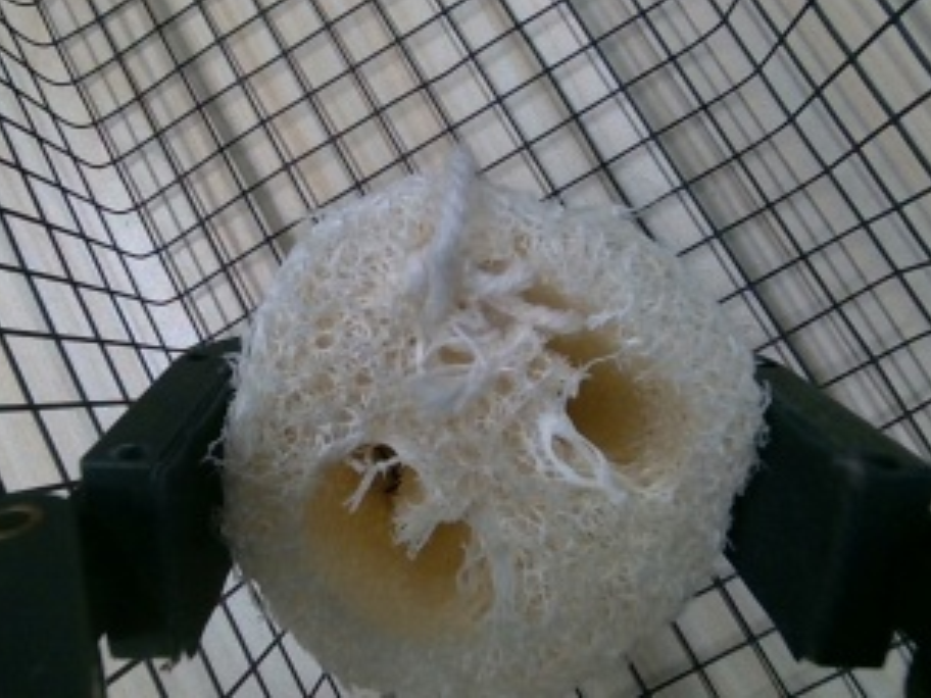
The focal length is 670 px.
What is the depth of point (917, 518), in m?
0.061
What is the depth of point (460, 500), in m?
0.063
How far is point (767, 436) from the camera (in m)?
0.071
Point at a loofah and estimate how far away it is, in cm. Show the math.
Location: (497, 408)
Edges: (243, 356), (725, 535)
Apparent span = √((725 - 243)² + (535 - 356)²) = 514 px
True span ≈ 5.1 cm
Depth = focal length × true span / apparent span = 670 × 5.1 / 514 = 6.6 cm
